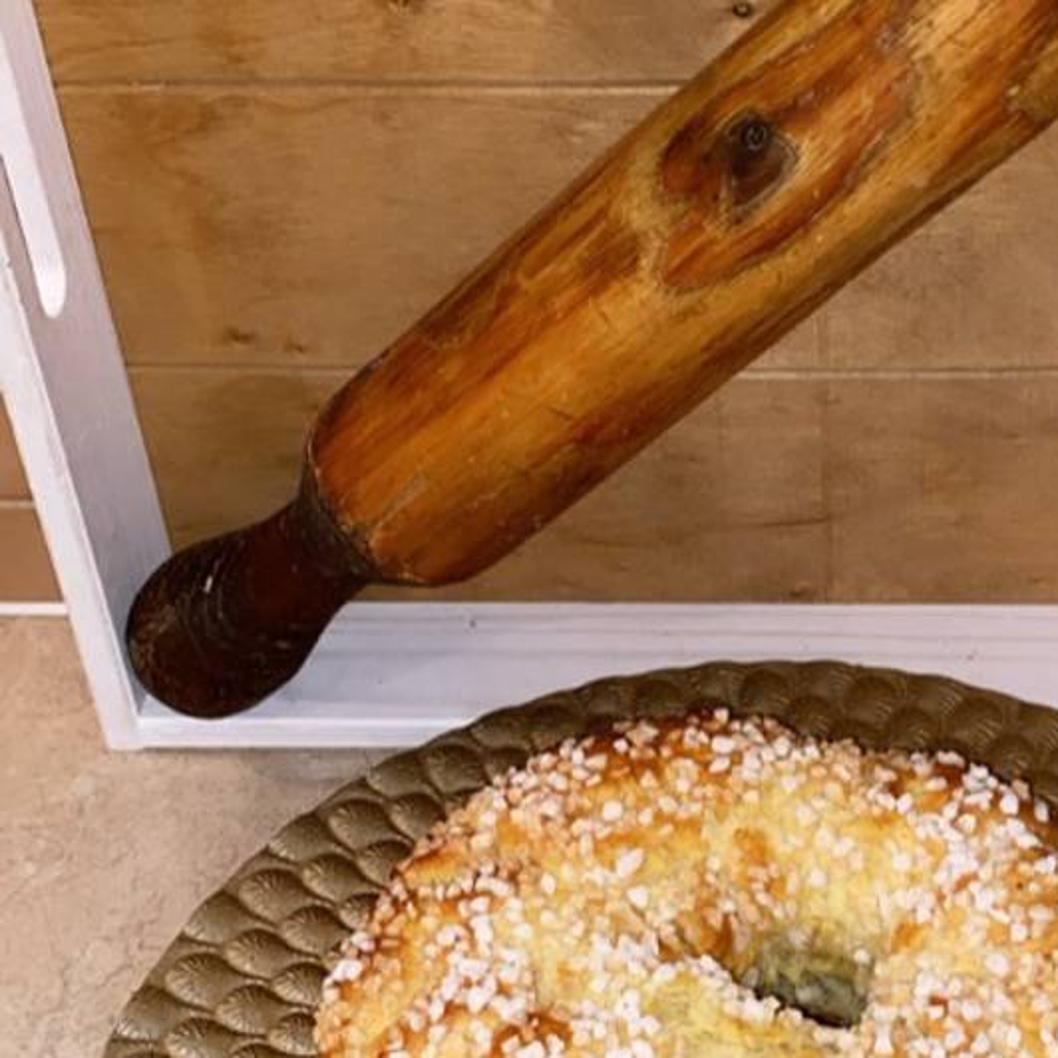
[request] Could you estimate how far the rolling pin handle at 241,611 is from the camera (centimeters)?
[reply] It's 89.6 centimeters away.
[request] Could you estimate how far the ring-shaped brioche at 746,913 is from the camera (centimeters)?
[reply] It's 79.8 centimeters away.
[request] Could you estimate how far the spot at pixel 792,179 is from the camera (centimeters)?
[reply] It's 75.6 centimeters away.
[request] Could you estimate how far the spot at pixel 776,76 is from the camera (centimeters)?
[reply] It's 75.3 centimeters away.
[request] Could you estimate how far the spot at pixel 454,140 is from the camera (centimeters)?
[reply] It's 88.8 centimeters away.
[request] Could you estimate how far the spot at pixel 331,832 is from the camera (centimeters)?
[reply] It's 84.7 centimeters away.
